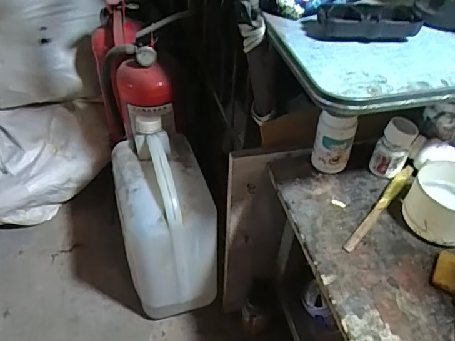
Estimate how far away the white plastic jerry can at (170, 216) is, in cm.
80.6
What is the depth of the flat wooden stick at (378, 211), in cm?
56.3
